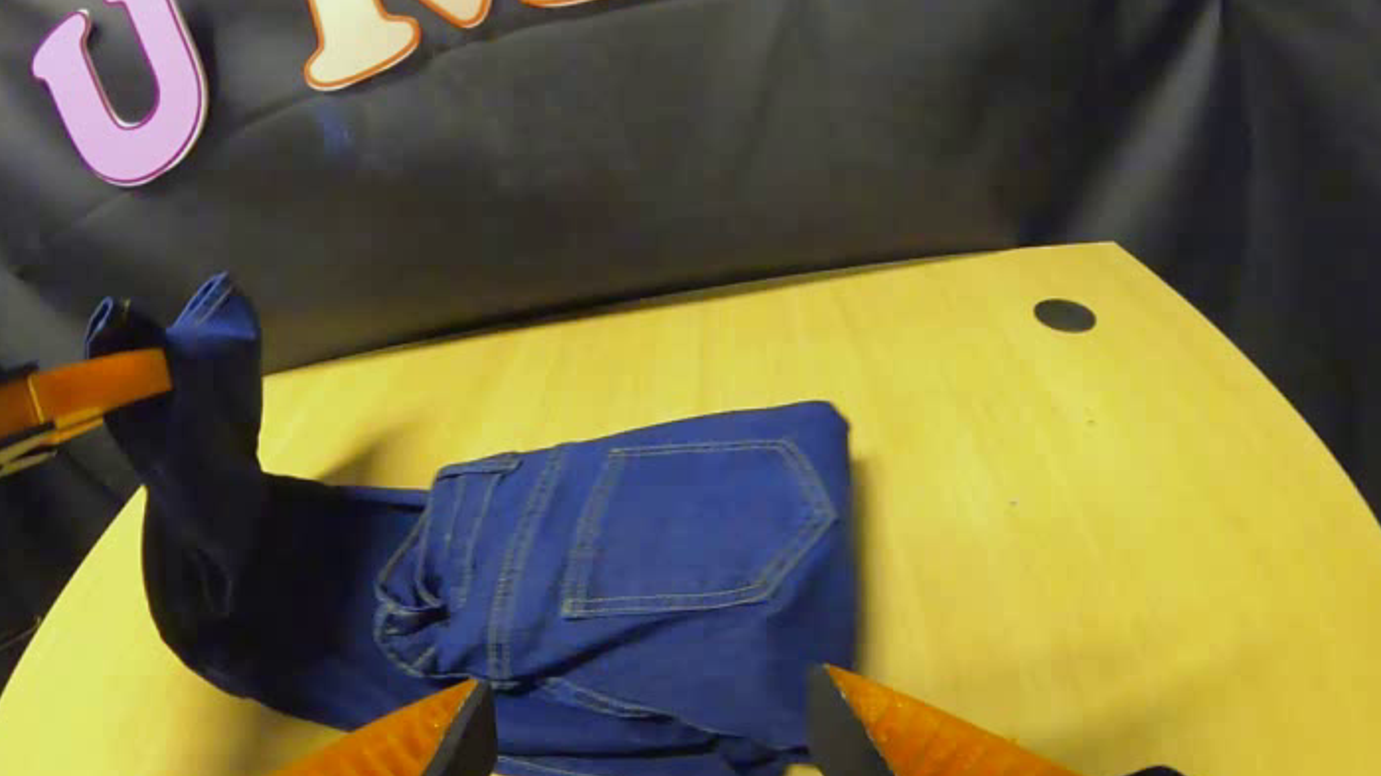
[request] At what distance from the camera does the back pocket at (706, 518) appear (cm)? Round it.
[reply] 31 cm
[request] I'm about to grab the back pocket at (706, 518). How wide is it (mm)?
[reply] 132 mm
